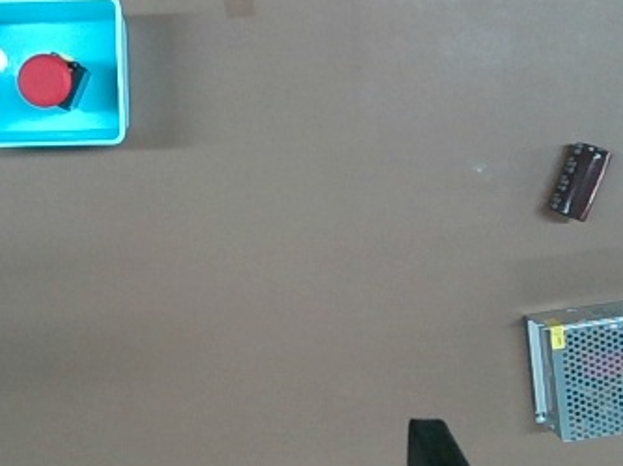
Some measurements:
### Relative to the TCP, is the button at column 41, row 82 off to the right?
no

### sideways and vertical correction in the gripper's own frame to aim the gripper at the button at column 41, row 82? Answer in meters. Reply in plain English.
To center the button at column 41, row 82 on the tool axis, the gripper moves 0.135 meters to the left and 0.091 meters up.

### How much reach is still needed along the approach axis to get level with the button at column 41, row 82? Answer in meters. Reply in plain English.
The approach-axis offset between the TCP and the button at column 41, row 82 is 0.361 meters.

